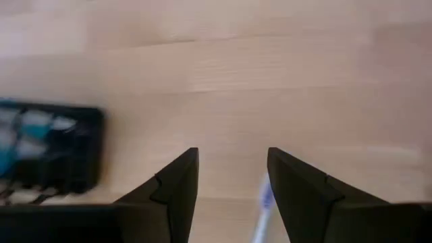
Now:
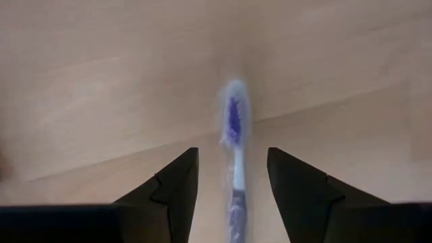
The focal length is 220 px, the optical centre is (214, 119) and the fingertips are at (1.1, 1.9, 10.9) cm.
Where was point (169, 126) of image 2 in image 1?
[229, 185]
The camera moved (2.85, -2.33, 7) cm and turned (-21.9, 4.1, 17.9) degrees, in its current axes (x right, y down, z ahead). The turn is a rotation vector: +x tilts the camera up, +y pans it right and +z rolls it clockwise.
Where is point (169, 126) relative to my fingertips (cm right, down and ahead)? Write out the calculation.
In image 1: (229, 185)
Lens distortion: small
Without the rotation = (229, 185) rotated by (21.9, -4.1, -17.9) degrees = (219, 95)
Disparity in x = 219 − 169 = 50 px
Pixels from centre = 219 − 214 = 5 px
Depth = (focal length × move right − pixels from centre × move ahead) ÷ disparity = (220 × 2.85 − 5 × 7) ÷ 50 = (627 − 35) ÷ 50 = 592 ÷ 50 = 11.8 cm
Right of the camera = (x − centre x) × depth ÷ focal length = (169 − 214) × 11.8 ÷ 220 = -2.4 cm
Down from the camera = (y − centre y) × depth ÷ focal length = (126 − 119) × 11.8 ÷ 220 = 0.4 cm
Offset = (right, down, depth) − fingertips = (-2.4, 0.4, 11.8) − (1.1, 1.9, 10.9) = (-3.5, -1.5, 0.9) cm
Would closing now pinch that exact spot? maybe
